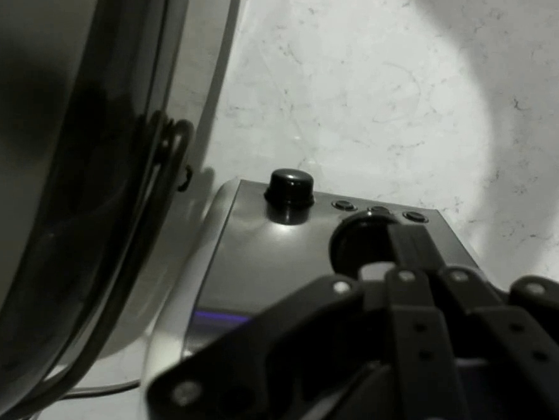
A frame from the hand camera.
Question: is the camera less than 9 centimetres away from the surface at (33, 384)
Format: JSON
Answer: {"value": false}

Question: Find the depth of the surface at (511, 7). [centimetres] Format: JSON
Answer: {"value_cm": 27.2}

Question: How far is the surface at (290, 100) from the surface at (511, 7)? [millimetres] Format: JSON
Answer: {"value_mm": 148}

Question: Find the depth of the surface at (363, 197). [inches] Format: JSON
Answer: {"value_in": 12.7}

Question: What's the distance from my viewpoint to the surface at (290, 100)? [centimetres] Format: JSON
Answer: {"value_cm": 29.9}

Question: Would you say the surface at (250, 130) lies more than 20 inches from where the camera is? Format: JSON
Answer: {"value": false}

